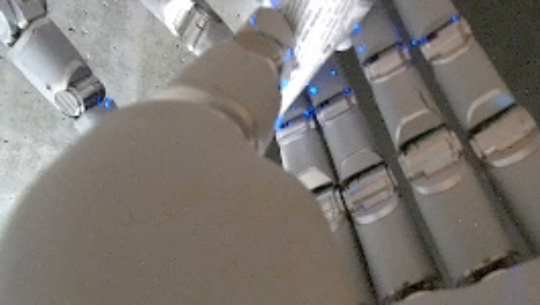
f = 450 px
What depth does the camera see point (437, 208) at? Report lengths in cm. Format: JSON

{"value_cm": 10.0}

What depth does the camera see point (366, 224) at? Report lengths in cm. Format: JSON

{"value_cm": 11.1}

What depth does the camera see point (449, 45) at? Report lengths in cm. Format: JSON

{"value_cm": 11.6}

